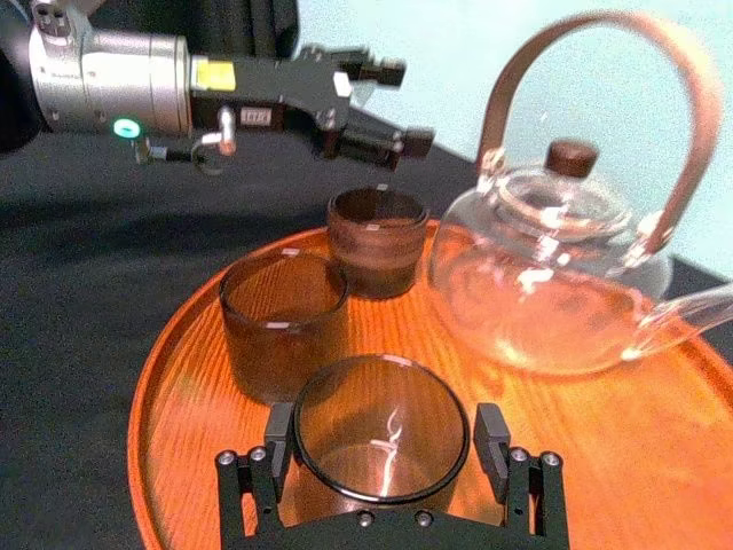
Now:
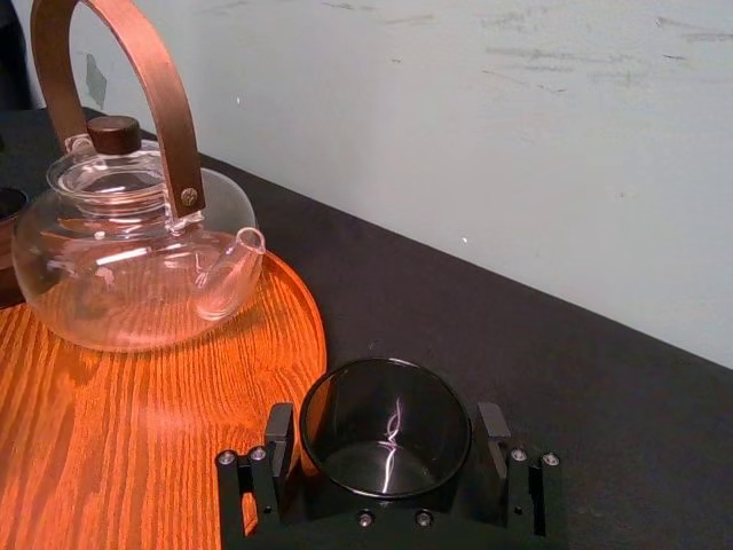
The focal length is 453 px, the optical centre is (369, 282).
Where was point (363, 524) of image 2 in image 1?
on the gripper
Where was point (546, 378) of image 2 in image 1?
out of view
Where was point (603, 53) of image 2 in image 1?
out of view
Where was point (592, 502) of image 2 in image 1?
out of view
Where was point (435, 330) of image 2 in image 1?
out of view
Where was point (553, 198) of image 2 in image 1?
out of view
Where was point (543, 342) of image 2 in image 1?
out of view
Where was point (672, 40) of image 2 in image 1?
out of view
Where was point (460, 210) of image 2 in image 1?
out of view
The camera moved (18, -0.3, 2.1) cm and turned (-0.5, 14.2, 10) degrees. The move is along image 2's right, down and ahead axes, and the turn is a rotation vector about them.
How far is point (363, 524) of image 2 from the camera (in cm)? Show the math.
Match in image 1: it moves with the camera, so can't triangulate
Depth by eye ≈ 12.2 cm
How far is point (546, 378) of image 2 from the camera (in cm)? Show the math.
Match in image 1: out of view, so can't triangulate
Depth by eye ≈ 27.7 cm
